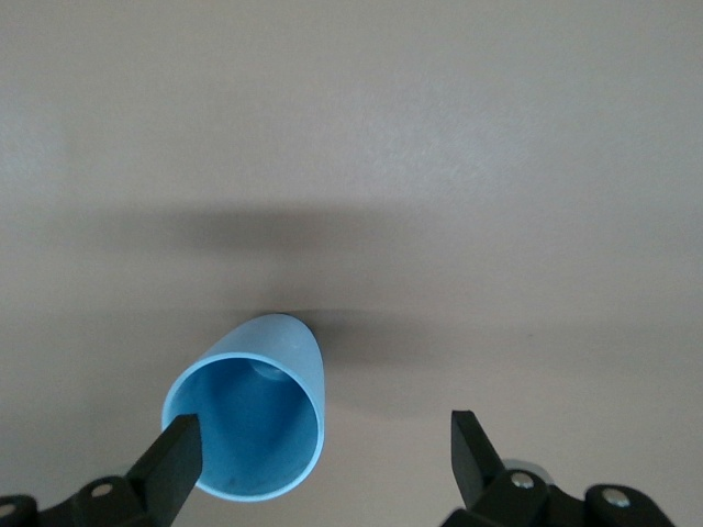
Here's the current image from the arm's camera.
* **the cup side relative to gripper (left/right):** Left
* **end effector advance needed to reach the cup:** 12 centimetres
